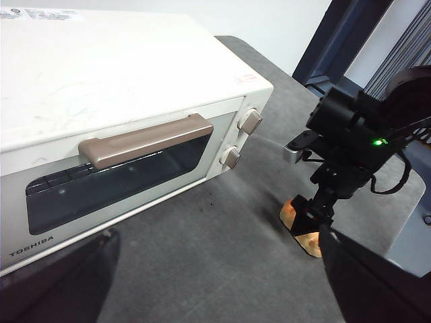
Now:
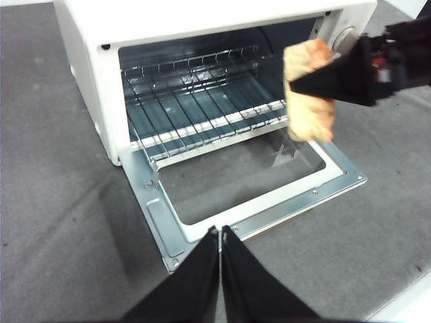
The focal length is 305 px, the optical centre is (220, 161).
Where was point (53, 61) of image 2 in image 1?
out of view
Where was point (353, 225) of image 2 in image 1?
[269, 298]
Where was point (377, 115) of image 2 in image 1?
[275, 177]
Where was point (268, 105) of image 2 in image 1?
[178, 180]
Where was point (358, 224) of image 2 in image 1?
[273, 297]
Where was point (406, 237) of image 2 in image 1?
[314, 301]
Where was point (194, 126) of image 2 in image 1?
[96, 214]
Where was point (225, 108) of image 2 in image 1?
[131, 186]
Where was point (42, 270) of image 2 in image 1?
out of view
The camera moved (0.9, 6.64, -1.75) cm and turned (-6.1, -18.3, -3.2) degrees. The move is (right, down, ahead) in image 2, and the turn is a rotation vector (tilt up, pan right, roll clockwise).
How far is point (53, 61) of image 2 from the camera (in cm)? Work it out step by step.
In image 1: out of view, so can't triangulate
Depth by eye ~ 52.9 cm
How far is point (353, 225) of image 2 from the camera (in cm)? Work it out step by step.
In image 1: (269, 298)
Lens distortion: small
Without the rotation = (269, 298) rotated by (6.1, 18.3, 3.2) degrees = (366, 278)
Parallax in y = 278 - 225 = 53 px
Pixels from centre = 278 - 161 = 117 px
Depth = (focal length * move down - pixels from centre * move ahead) / parallax = (305 * 6.64 - 117 * (-1.75)) / 53 = (2025.2 - (-204.75)) / 53 = 2229.95 / 53 = 42.1 cm
